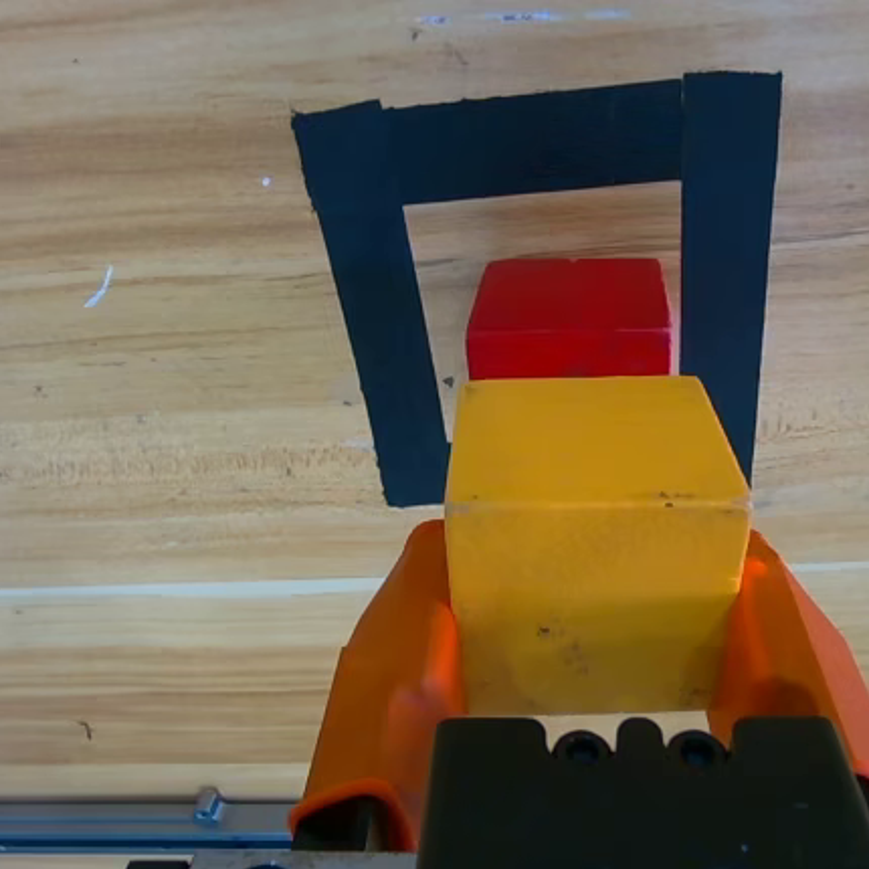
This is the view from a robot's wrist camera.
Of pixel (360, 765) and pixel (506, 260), pixel (506, 260) is lower.
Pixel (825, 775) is 13.3 cm above the tabletop.
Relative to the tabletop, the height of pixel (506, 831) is 14.1 cm.
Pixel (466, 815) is 14.0 cm above the tabletop.
